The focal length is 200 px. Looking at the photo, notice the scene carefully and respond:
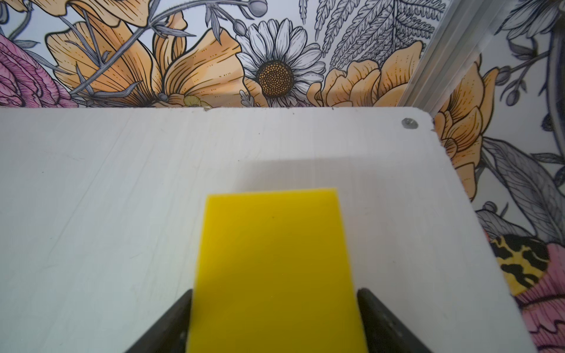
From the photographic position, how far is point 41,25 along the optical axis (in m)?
0.242

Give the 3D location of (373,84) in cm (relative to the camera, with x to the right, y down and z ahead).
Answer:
(14.2, -14.1, 29.1)

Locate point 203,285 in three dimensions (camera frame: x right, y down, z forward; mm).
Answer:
(-30, 38, 81)

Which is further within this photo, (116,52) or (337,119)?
(116,52)

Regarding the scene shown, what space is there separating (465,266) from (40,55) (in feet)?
1.636

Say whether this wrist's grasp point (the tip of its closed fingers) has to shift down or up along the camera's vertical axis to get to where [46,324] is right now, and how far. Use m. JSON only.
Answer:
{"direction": "down", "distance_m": 0.018}

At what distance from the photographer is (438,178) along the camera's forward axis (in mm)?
135

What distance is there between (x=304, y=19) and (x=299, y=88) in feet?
0.266

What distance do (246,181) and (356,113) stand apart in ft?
0.358

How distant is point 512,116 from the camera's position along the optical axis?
0.613 ft

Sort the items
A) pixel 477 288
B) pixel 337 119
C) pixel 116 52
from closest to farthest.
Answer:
pixel 477 288 < pixel 337 119 < pixel 116 52

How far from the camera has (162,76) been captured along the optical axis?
28.9 centimetres

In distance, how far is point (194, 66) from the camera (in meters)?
0.275

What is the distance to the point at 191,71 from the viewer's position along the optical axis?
282 millimetres

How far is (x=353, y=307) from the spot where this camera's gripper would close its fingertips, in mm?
36

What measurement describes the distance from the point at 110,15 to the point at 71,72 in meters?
0.121

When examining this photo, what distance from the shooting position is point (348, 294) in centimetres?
8.1

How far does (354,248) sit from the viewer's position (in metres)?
0.116

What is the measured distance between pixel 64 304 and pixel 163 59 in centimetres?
27.7

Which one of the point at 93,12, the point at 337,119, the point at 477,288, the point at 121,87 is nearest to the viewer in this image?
the point at 477,288

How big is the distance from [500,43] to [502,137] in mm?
87

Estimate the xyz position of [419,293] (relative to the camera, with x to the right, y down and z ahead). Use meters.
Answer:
(0.075, 0.052, 0.103)

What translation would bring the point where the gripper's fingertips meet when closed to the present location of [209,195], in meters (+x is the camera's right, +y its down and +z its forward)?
(-0.046, -0.045, 0.044)

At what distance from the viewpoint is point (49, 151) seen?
0.168 meters

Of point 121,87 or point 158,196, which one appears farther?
point 121,87

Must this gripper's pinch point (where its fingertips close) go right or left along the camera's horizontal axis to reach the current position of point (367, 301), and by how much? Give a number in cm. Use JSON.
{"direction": "right", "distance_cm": 3.8}

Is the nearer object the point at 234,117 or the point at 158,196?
the point at 158,196
